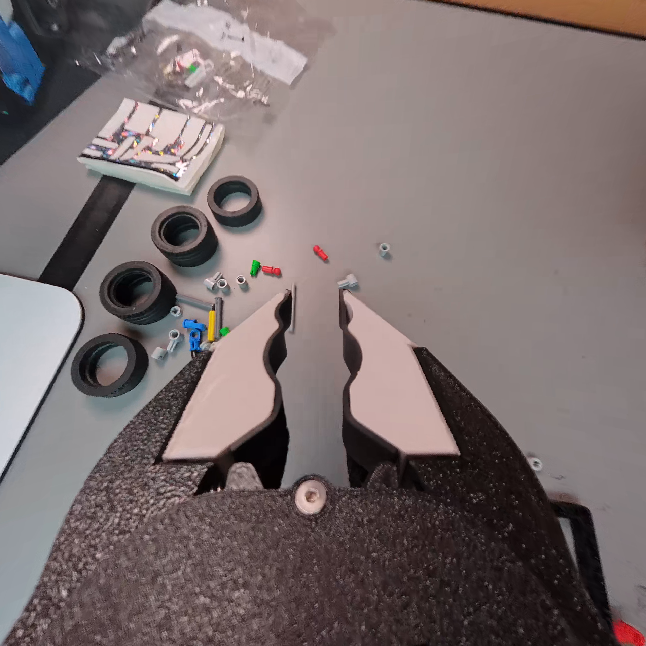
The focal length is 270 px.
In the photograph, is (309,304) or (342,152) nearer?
(309,304)

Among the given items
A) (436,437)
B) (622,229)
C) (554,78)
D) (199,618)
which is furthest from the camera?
(554,78)

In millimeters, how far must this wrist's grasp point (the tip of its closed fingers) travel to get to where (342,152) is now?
182

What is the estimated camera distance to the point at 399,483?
0.203 ft

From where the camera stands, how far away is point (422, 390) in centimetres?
8.0

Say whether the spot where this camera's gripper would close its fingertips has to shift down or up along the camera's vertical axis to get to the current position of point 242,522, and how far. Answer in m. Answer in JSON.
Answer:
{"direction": "down", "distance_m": 0.050}

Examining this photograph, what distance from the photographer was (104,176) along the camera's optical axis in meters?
0.244

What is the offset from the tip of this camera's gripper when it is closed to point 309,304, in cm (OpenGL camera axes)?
(-1.1, 0.0, -6.0)

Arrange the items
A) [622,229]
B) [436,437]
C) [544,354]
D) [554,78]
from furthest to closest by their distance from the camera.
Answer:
[554,78], [622,229], [544,354], [436,437]

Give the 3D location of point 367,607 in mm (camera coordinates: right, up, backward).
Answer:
(7, -41, -40)

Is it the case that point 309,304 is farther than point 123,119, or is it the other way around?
point 123,119

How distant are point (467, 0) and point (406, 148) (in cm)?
23.6

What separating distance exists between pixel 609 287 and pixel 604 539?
0.182 m

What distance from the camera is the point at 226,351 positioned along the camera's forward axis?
94 mm

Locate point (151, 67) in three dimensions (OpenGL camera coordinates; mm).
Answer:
(-169, 251, -267)

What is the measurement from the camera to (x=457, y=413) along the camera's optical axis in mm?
73

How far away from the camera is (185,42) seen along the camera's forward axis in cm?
27.2

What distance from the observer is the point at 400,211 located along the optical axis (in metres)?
0.240

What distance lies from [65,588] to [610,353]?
0.306 metres

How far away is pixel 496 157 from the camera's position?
0.259m

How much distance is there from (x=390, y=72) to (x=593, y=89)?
0.711ft

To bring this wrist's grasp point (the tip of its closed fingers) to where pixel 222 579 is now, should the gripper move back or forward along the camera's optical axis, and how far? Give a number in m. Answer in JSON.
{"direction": "back", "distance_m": 0.111}

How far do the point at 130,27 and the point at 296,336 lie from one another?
373 mm

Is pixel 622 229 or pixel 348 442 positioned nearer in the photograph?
pixel 348 442

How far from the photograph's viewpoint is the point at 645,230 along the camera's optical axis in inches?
9.36

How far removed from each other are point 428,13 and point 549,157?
0.772ft

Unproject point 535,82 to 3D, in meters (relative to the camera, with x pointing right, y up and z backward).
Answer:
(0.228, 0.257, -0.290)
